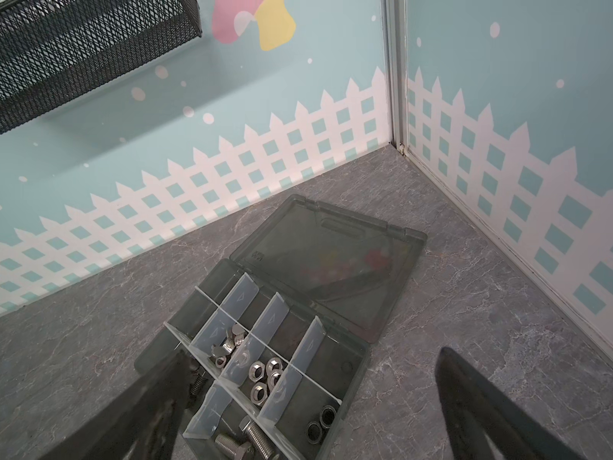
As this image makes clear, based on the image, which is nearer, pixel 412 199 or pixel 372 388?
pixel 372 388

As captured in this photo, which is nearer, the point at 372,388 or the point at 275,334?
the point at 372,388

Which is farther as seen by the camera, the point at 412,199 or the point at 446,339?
the point at 412,199

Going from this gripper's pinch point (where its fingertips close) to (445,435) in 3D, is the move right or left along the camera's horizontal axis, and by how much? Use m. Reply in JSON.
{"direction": "right", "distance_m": 0.150}

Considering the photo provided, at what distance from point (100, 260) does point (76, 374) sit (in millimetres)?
282

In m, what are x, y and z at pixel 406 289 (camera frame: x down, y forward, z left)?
(0.083, 0.388, -0.151)

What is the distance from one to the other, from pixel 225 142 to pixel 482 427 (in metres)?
0.582

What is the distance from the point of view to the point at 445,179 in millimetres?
535

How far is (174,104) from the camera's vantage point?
0.491m

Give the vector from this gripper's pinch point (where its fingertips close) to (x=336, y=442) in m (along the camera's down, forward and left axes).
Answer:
(0.184, 0.211, -0.034)

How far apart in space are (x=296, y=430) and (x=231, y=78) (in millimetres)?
540

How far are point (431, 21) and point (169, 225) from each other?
67.5 centimetres

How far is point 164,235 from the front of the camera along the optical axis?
2.192ft

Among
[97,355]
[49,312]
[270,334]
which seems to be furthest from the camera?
[49,312]

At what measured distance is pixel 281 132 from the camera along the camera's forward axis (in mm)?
572

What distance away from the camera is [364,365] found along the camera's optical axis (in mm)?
309

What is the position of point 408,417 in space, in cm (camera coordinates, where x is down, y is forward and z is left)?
(20.1, 30.0, -11.7)

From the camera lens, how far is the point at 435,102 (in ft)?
1.532

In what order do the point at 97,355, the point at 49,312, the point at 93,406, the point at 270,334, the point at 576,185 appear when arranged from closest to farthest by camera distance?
1. the point at 576,185
2. the point at 270,334
3. the point at 93,406
4. the point at 97,355
5. the point at 49,312

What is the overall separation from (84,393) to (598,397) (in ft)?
2.314

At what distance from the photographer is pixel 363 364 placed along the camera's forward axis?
305mm

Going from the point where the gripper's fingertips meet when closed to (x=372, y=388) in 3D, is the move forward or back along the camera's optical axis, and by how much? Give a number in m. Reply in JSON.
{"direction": "forward", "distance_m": 0.231}

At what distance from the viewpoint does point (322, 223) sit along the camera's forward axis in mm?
517

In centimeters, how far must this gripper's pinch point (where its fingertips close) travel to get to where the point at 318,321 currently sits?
26.4

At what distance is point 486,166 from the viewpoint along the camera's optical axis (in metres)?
0.400

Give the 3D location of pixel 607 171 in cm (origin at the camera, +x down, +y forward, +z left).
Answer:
(-5.4, 24.3, -29.6)

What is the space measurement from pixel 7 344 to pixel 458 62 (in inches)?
40.36
